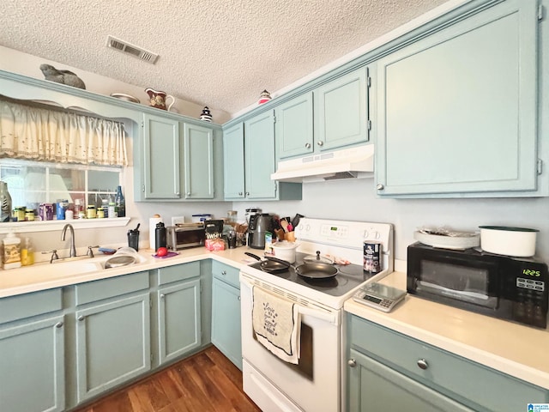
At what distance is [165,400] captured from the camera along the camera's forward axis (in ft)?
5.08

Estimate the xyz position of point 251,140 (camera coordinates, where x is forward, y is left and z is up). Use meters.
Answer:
(2.12, 0.22, 0.64)

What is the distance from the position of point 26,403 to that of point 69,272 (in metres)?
0.80

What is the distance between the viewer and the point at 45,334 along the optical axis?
132 centimetres

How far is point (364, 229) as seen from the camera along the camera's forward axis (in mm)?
1545

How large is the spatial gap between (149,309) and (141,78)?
208cm

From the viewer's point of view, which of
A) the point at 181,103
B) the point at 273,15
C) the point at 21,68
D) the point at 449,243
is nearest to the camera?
the point at 449,243

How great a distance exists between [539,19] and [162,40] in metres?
2.01

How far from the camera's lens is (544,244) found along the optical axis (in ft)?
3.42

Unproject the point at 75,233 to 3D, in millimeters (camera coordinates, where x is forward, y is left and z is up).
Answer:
(1871, 1720, -233)

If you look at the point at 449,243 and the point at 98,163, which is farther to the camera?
the point at 98,163

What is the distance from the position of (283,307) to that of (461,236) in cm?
96

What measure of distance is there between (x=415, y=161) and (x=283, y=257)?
103 cm

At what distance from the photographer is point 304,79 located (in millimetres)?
2109

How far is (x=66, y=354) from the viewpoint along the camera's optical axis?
140 cm

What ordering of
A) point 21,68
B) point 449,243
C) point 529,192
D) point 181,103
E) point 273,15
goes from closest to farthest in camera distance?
point 529,192, point 449,243, point 273,15, point 21,68, point 181,103

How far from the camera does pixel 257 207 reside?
8.42 ft

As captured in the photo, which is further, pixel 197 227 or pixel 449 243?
pixel 197 227

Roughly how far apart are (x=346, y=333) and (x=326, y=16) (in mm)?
1848

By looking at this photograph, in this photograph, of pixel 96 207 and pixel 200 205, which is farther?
pixel 200 205

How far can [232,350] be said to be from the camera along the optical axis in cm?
181

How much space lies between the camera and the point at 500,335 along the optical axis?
2.60 feet

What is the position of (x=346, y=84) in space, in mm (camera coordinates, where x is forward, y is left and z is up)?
(1392, -465, 779)
